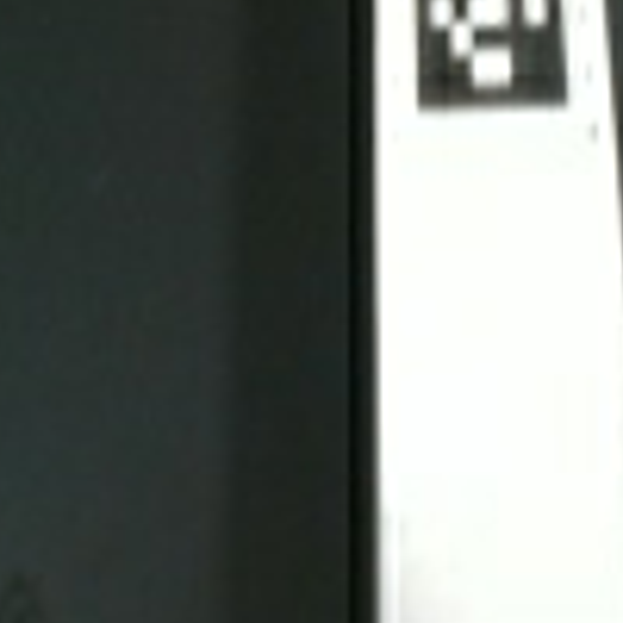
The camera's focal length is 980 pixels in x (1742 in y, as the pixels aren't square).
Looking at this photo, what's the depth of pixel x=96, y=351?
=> It's about 156 millimeters away.
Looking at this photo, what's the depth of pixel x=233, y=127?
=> It's about 163 millimeters away.
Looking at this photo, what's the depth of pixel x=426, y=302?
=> It's about 120 millimeters away.
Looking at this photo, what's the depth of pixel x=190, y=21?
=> It's about 168 millimeters away.
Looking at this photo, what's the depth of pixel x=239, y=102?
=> It's about 164 millimeters away.
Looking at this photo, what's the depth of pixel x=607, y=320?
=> It's about 117 millimeters away.
